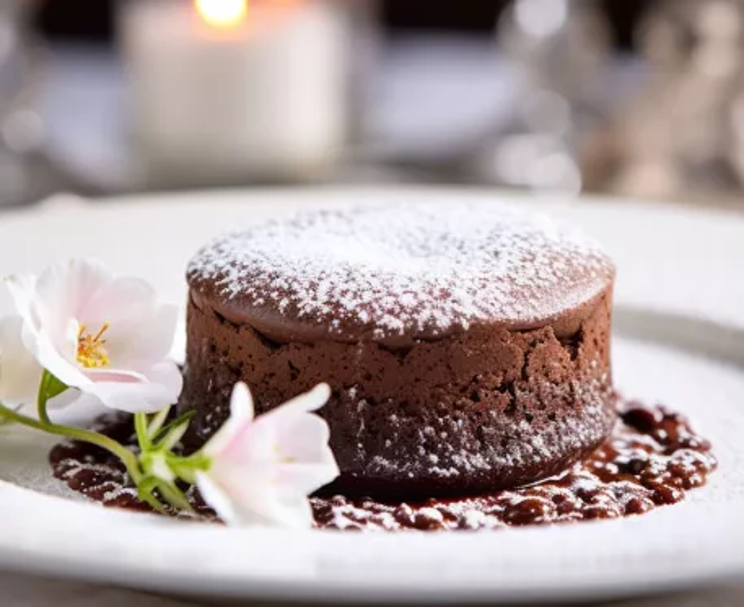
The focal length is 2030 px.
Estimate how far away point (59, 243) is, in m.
0.508
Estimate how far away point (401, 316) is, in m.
0.371
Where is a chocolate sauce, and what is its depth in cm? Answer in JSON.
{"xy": [573, 495], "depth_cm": 37.7}
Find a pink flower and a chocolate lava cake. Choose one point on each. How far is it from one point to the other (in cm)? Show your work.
Pink flower: at (269, 461), depth ≈ 32.5 cm
Chocolate lava cake: at (412, 342), depth ≈ 37.3 cm
Offset across the image ≈ 3.0 cm
Depth offset = 37.3 - 32.5 = 4.8 cm
Straight-line distance = √(offset across the image² + depth offset²) = √(3.0² + 4.8²) = 5.7 cm
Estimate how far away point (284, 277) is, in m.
0.383
